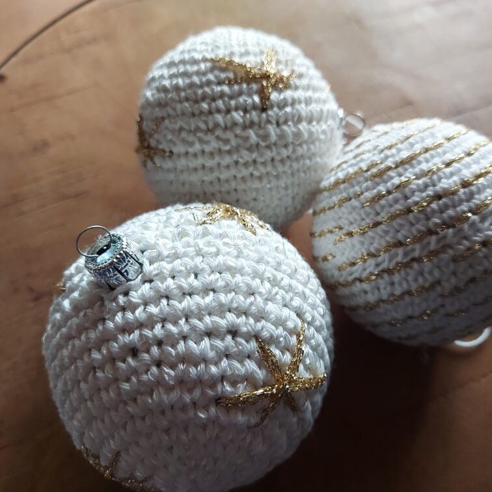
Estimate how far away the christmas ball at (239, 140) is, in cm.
16.8
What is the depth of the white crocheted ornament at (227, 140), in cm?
16.8
